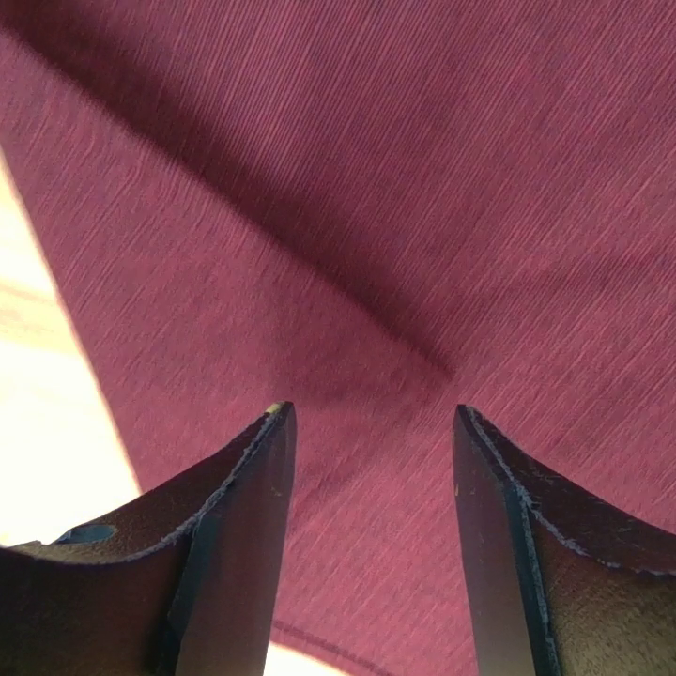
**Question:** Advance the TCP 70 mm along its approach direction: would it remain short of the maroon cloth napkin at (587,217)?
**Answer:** no

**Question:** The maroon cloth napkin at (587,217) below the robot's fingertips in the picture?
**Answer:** no

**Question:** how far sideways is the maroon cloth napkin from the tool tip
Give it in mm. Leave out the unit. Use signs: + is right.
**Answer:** 48

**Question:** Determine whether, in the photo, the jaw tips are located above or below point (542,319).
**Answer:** below

